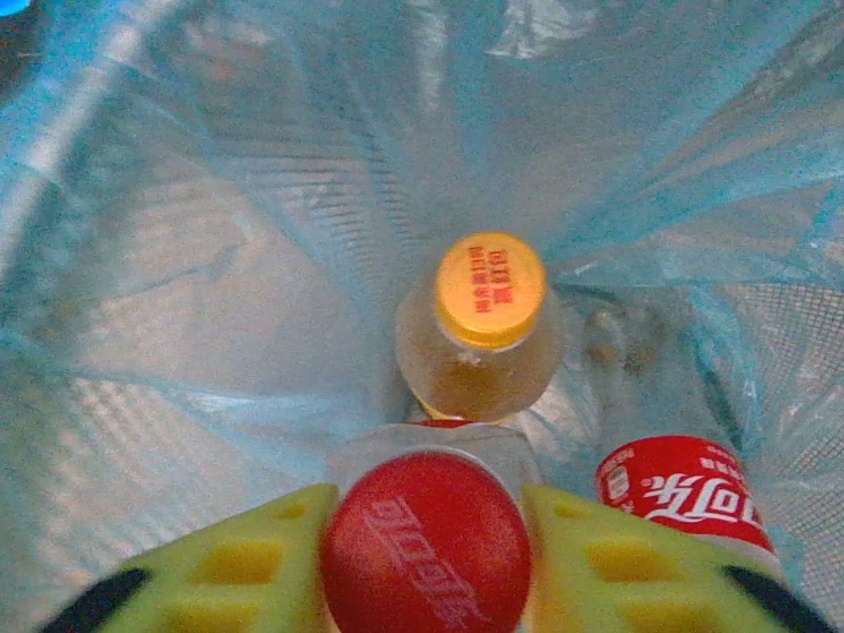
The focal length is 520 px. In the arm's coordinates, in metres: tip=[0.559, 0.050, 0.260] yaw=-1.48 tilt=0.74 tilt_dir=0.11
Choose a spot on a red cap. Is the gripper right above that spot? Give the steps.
Red cap: pixel (425, 534)
Where the gripper would land: (431, 513)
Offset right in the picture ≈ -0.001 m
Offset up in the picture ≈ -0.002 m
Picture right, in the arm's axes = (cos(yaw), sin(yaw)) = (cos(-1.48), sin(-1.48)) = (0.091, -0.996)
Picture up, in the arm's axes = (-sin(yaw), cos(yaw)) = (0.996, 0.091)
Move = offset right * picture right + offset up * picture up = -0.001 * (0.091, -0.996) + (-0.002) * (0.996, 0.091) = (-0.002, 0.001) m
Goal = tip + move = (0.559, 0.050) + (-0.002, 0.001) = (0.557, 0.051) m
Distance to move = sqrt((-0.002)^2 + 0.001^2) = 0.002 m
Lined up (within 0.02 m)? 0.002 < 0.02, so yes
